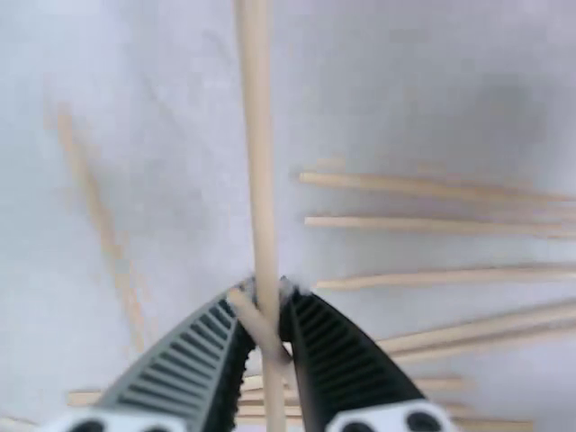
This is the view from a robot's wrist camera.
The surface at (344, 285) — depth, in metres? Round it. around 0.16 m
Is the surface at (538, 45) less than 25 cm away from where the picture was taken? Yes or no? yes
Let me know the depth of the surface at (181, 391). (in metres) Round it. around 0.09 m
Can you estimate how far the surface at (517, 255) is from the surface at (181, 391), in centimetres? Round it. around 13 cm
